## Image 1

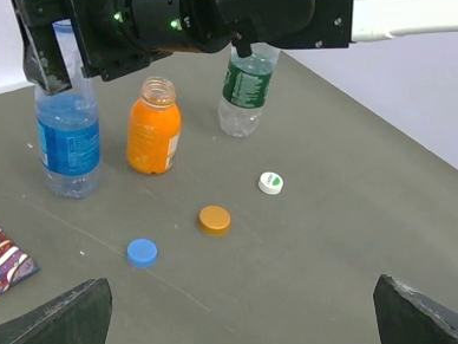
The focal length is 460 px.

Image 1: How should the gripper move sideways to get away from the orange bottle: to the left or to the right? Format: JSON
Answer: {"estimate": "right"}
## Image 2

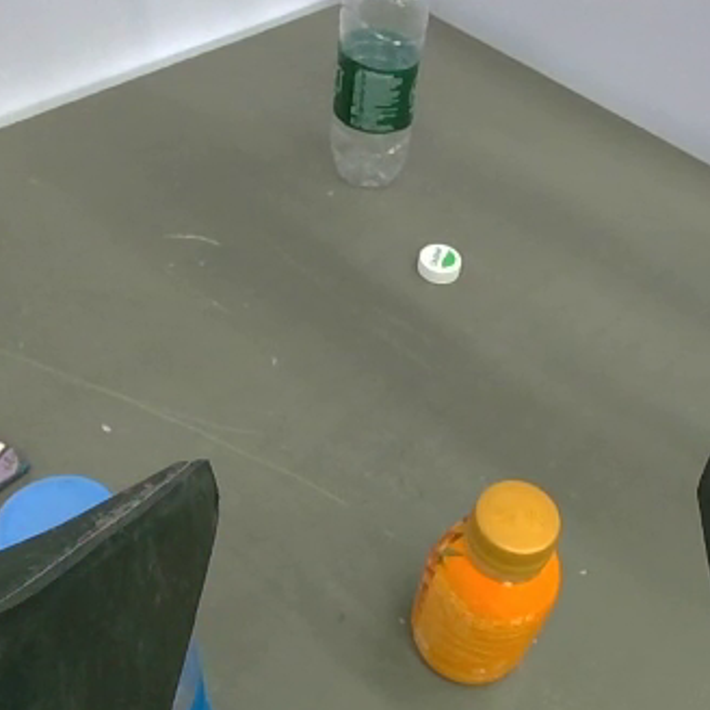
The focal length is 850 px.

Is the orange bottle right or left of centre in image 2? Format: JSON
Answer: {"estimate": "right"}
